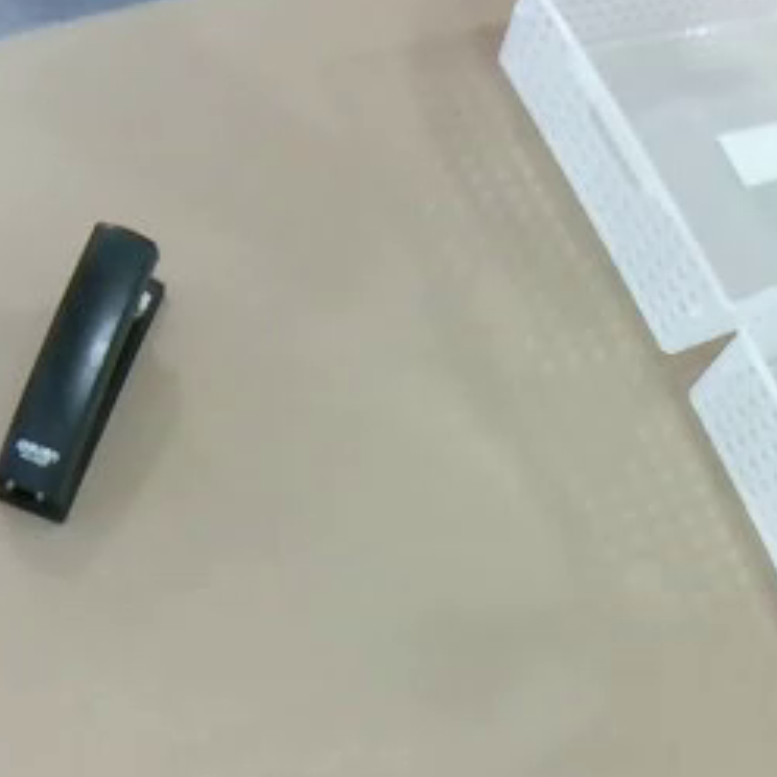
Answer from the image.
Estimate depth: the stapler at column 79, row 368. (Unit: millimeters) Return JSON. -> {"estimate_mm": 431}
